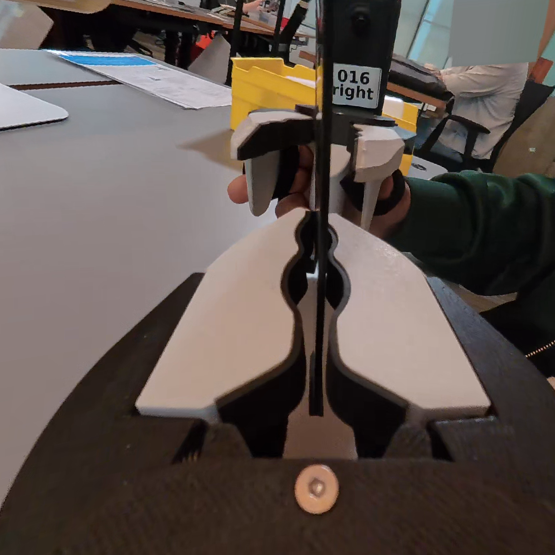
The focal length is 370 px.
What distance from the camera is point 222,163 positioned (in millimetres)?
456

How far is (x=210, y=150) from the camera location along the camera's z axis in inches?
18.86

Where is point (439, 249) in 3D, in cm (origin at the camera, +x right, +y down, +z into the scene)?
(15.0, -2.8, 32.0)

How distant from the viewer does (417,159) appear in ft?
2.340

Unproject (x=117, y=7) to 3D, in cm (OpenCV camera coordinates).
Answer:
(-90.2, -155.8, 205.5)

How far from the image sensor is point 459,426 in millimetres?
61

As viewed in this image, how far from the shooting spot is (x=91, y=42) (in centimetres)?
262.3

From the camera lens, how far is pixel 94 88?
1.856 feet

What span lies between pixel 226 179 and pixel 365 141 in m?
0.287

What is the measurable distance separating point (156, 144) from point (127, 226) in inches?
7.56

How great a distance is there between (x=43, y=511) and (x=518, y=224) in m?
0.371

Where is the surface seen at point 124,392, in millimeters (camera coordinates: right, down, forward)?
(-27, 20, 74)

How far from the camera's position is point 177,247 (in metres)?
0.301

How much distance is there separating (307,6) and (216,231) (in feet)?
13.467

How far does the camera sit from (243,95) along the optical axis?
0.524m

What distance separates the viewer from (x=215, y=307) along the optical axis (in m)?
0.089

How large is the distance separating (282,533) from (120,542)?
20 millimetres
